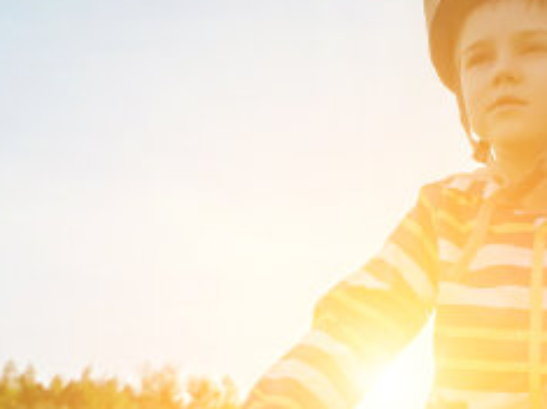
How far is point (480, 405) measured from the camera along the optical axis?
244 cm

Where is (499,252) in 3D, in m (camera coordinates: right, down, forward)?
(0.65, 0.14, 2.63)

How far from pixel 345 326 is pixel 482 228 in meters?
0.49

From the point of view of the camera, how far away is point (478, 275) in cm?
262

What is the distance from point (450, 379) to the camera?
254cm

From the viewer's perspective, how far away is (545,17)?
2727mm

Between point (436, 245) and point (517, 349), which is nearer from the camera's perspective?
point (517, 349)

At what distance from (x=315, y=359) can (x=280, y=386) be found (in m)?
0.16

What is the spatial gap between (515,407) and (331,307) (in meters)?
0.62

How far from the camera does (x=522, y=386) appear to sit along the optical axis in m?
2.41

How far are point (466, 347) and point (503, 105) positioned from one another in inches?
27.5

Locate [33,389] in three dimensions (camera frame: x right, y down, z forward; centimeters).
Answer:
(-1962, 1532, 7786)

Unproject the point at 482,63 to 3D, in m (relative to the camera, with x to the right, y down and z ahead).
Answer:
(0.62, -0.41, 2.77)

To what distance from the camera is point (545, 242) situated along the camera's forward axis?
2.57 m

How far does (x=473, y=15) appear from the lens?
283cm

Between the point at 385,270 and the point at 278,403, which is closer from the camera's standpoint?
the point at 278,403

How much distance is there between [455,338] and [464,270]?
0.67 feet

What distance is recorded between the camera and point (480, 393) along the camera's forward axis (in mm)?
2456

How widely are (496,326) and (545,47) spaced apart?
0.83 meters

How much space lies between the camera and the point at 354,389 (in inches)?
101
